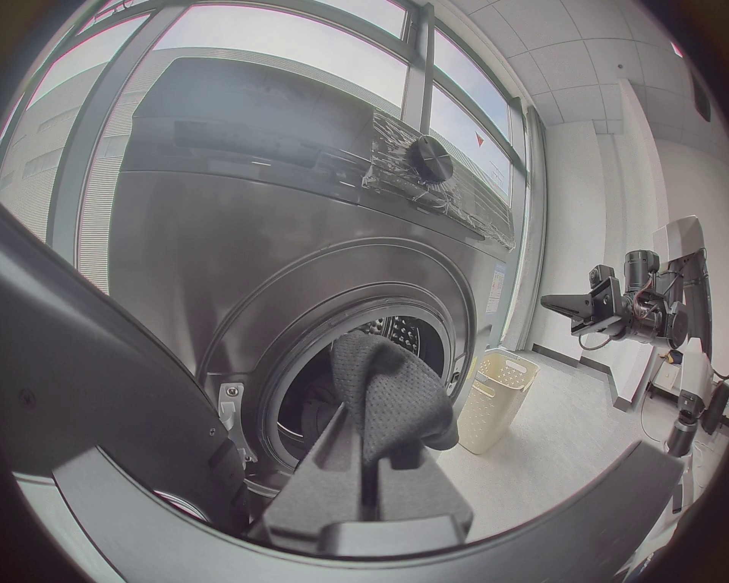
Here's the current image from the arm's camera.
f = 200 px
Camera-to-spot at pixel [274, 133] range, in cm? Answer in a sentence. The spot at pixel [274, 133] sits 12.0 centimeters from the camera.
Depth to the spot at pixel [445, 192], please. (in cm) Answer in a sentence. The spot at pixel [445, 192] has a depth from the camera of 22.2 centimeters.
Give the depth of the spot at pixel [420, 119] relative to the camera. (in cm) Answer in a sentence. Along the camera's viewing axis, the spot at pixel [420, 119] is 77.9 centimeters out.
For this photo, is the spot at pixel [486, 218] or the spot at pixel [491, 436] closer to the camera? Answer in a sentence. Weighing the spot at pixel [486, 218] against the spot at pixel [491, 436] for camera distance, the nearer is the spot at pixel [486, 218].
